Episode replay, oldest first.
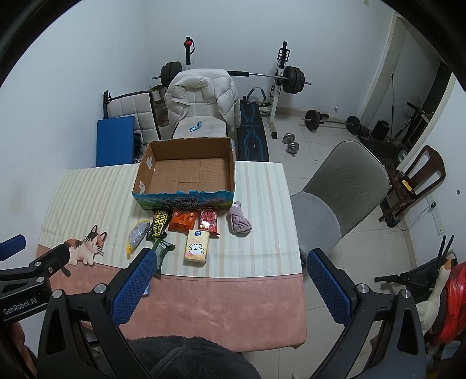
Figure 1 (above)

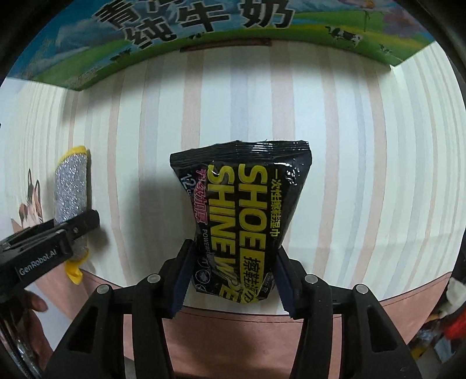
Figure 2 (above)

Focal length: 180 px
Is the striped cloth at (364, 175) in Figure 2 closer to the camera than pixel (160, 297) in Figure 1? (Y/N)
Y
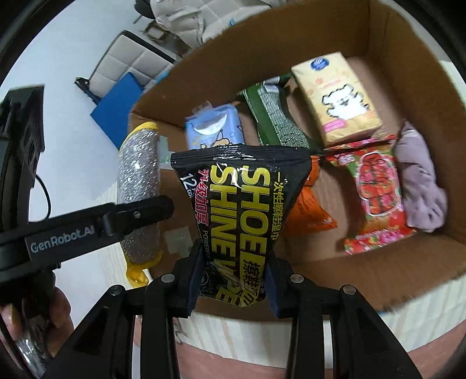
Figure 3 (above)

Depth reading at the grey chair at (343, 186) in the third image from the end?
821 millimetres
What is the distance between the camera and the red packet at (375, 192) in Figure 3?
124 millimetres
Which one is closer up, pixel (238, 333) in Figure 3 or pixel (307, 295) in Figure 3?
Pixel (307, 295) in Figure 3
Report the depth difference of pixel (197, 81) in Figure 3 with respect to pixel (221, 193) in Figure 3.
85 millimetres
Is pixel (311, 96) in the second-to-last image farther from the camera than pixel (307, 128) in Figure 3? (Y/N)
N
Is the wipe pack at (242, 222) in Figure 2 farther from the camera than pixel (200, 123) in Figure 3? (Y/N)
N
